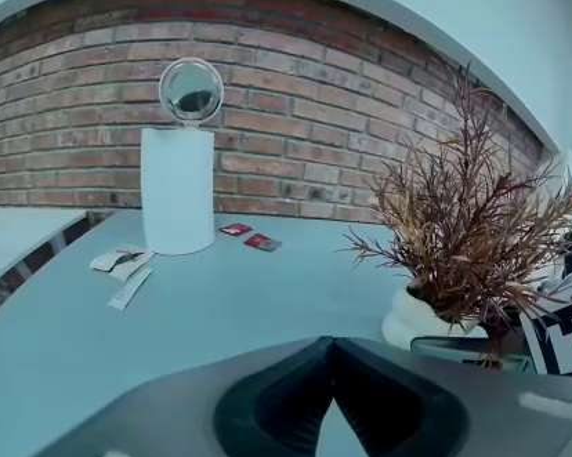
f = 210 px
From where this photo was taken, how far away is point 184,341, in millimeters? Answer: 205 mm.
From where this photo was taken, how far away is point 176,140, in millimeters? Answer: 311 mm.
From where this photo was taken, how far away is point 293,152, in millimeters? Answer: 578 mm.
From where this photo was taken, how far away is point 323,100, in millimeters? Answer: 533 mm.
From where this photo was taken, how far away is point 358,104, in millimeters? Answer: 546 mm.
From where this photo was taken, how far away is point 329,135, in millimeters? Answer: 572 mm.
